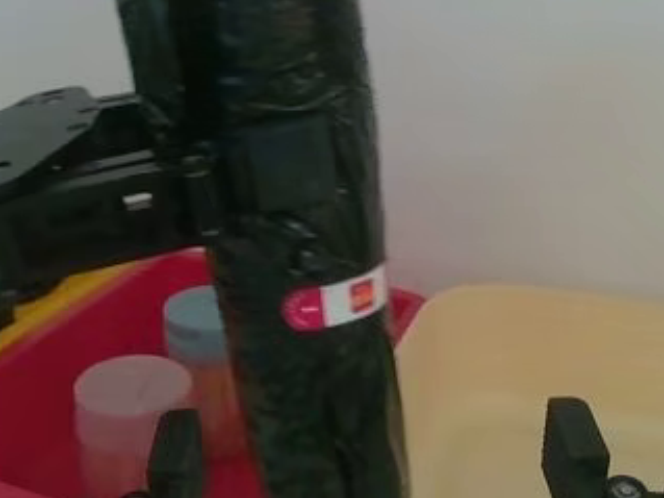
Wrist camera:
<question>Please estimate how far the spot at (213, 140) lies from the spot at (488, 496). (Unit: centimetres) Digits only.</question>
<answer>30.6</answer>
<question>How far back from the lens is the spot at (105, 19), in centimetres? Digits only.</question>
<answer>56.3</answer>
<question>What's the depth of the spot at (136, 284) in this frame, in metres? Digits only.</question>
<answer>0.491</answer>
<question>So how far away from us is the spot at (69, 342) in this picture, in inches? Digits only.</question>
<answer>17.3</answer>
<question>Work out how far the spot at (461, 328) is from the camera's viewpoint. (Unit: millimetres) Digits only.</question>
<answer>472</answer>
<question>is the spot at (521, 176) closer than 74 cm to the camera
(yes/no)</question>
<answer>Yes.</answer>
